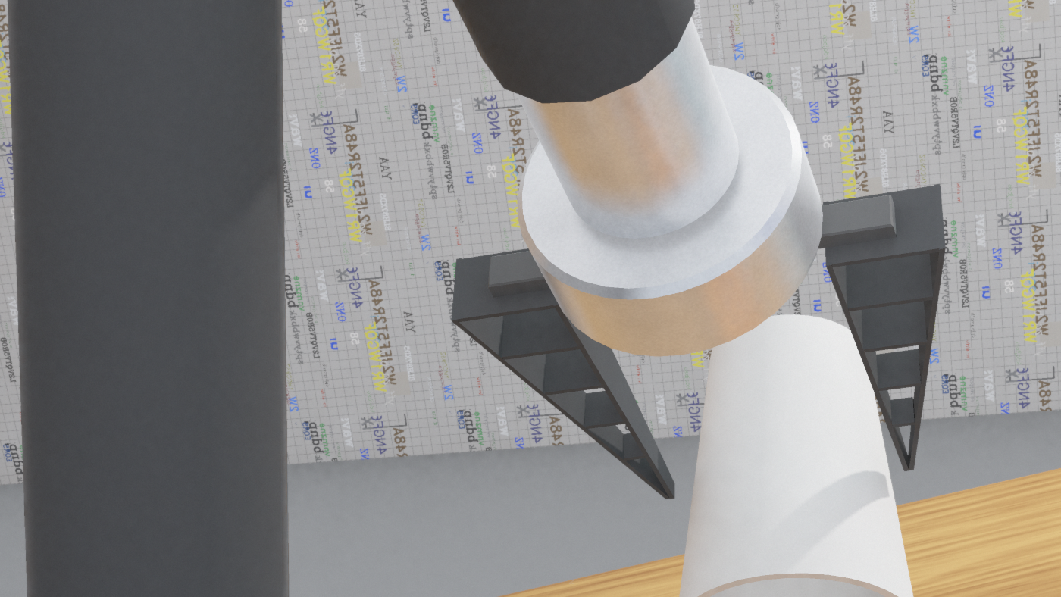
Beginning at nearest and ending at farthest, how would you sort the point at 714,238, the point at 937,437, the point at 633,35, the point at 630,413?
1. the point at 633,35
2. the point at 714,238
3. the point at 630,413
4. the point at 937,437

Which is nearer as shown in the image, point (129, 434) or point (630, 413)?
point (129, 434)

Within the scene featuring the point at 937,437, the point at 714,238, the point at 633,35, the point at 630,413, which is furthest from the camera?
the point at 937,437

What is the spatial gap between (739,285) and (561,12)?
0.331ft

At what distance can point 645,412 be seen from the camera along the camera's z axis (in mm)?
3411

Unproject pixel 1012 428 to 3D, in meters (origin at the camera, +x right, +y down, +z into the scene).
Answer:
(0.760, 0.205, 3.291)

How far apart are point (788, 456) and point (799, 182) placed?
13.7cm

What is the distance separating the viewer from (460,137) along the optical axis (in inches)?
128.94

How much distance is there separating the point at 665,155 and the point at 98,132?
0.518ft

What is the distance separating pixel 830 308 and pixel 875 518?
270.9cm

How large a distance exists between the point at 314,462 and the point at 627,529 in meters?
0.637

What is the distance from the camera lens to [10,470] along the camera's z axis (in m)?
3.575

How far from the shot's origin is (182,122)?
38.9 cm

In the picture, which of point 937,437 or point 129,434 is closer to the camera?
point 129,434

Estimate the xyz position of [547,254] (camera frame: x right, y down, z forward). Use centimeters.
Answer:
(0.4, -1.1, 53.2)

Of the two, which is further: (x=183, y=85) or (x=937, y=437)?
(x=937, y=437)

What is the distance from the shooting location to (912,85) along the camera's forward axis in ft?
10.400

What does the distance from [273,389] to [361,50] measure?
9.396 feet

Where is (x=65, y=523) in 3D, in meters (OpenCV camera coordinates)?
(-0.090, 0.044, 0.404)

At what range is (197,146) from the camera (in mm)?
392

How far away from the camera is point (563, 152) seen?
501mm

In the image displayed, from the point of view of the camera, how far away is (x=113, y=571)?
0.402 meters

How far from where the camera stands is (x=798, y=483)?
62.8cm
